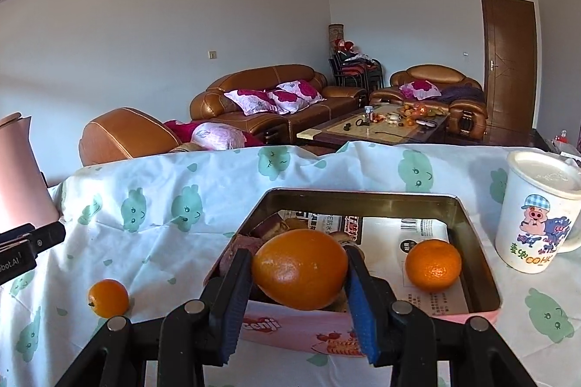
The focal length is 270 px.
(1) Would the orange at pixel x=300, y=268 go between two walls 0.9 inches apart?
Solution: no
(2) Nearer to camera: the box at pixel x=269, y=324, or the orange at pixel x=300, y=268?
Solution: That's the orange.
